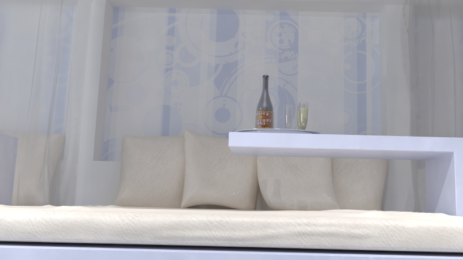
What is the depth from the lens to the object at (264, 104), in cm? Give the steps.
Edge pixels: (264, 75), (264, 128)
Physical span parallel to the image plane ≈ 26.4 cm
Span in the image = 128 − 75 = 53 px
Focal length ≈ 510 px
Depth = focal length × physical span / span in the image = 510 × 26.4 / 53 = 254.0 cm
